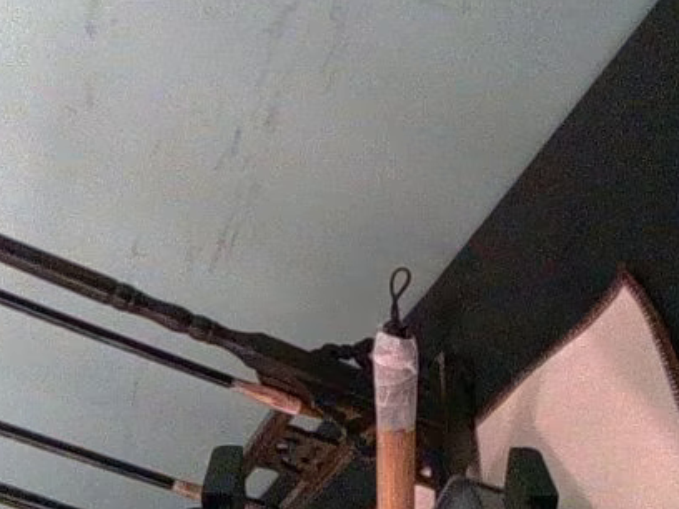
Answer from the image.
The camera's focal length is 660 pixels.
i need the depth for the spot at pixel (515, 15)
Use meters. 0.379
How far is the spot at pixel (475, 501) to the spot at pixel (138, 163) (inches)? 12.9
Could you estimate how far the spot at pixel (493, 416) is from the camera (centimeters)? 35.4
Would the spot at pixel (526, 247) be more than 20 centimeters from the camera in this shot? yes
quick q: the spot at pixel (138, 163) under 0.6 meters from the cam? yes
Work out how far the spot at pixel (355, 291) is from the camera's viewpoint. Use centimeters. 53.3
